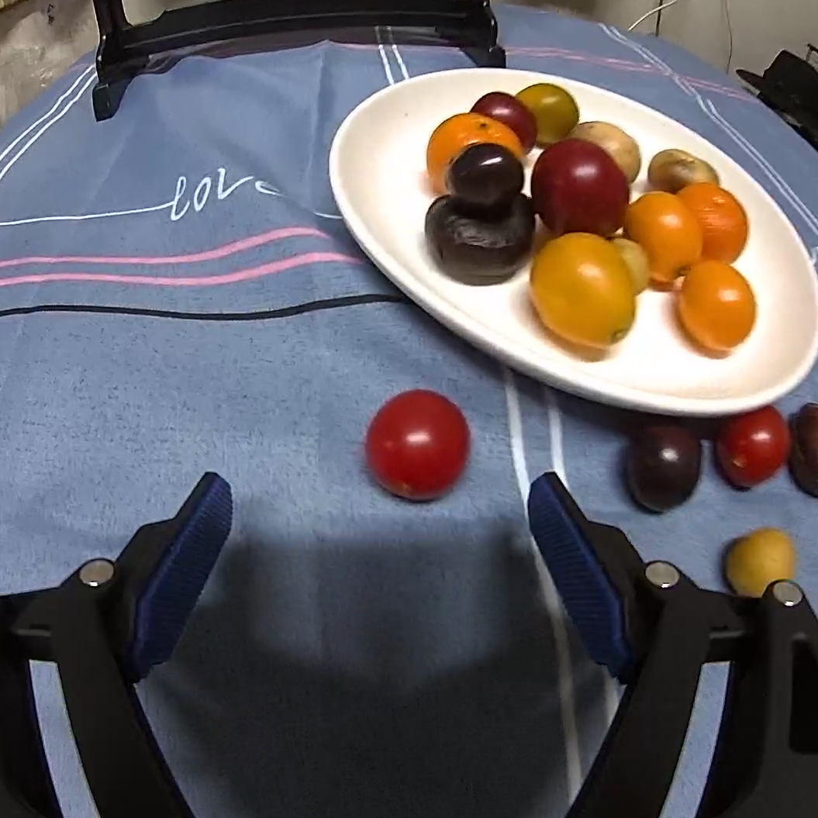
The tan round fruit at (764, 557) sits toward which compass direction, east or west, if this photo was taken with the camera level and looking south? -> west
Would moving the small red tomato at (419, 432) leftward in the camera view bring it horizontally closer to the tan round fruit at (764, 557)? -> no
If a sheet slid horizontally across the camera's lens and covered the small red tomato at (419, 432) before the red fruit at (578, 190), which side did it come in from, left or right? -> left
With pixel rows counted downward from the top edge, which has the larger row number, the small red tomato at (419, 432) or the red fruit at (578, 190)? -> the small red tomato
